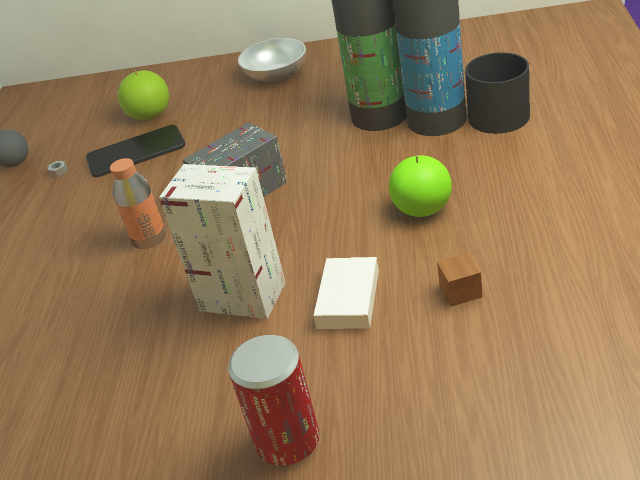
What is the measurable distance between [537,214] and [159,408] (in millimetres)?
515

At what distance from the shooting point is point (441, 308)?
954 mm

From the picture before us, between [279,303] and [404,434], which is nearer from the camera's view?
[404,434]

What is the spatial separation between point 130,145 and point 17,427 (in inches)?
21.75

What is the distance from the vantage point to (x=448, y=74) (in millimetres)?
1173

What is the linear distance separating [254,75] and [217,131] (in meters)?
0.132

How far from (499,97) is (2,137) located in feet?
2.523

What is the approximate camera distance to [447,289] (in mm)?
946

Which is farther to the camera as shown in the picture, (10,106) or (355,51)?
(10,106)

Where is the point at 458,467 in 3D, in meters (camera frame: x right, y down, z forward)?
(0.129, 0.213, 0.788)

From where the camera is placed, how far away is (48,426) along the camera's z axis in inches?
36.04

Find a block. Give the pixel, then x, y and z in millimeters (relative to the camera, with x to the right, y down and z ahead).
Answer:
(459,279), at (154, 44, 932)

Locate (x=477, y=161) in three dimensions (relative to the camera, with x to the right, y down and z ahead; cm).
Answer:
(21.7, -10.8, 116.4)

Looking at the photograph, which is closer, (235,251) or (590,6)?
(235,251)

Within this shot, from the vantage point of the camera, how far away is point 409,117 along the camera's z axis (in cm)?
124.1

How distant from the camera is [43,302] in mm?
1084

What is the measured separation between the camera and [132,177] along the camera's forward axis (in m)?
1.082

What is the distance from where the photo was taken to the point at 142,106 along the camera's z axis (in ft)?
4.494

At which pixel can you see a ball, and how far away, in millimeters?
(12, 148), 1333 millimeters
